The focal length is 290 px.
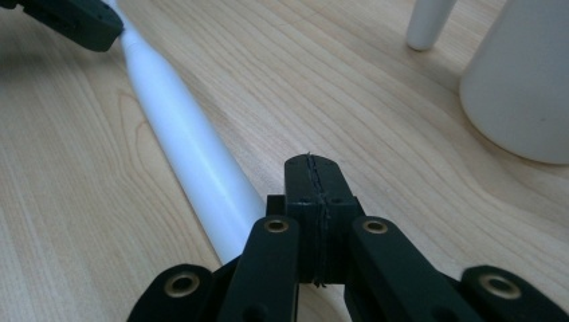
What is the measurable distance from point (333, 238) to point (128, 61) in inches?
5.88

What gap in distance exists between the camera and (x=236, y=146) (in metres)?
0.15

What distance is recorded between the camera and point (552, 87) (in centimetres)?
10.2

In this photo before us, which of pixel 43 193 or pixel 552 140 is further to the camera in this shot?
pixel 43 193

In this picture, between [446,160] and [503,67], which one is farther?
[446,160]

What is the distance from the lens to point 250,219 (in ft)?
0.30

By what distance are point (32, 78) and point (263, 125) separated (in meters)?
0.15

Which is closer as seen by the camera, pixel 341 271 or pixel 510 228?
pixel 341 271

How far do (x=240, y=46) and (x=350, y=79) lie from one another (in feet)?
0.24

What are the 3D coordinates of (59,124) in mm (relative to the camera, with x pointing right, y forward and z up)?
(-125, 161, 20)

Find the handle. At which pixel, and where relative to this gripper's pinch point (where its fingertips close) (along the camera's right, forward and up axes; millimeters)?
[191,152], offset (-49, 14, 10)

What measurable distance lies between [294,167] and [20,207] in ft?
0.45

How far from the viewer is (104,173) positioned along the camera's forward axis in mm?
143

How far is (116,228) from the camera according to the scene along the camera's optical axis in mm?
128

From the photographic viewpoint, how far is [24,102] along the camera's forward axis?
171 millimetres

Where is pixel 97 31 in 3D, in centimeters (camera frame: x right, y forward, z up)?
(-10.4, 16.2, 7.2)

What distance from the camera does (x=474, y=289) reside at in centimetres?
5.3

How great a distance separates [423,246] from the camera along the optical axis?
11.7 centimetres
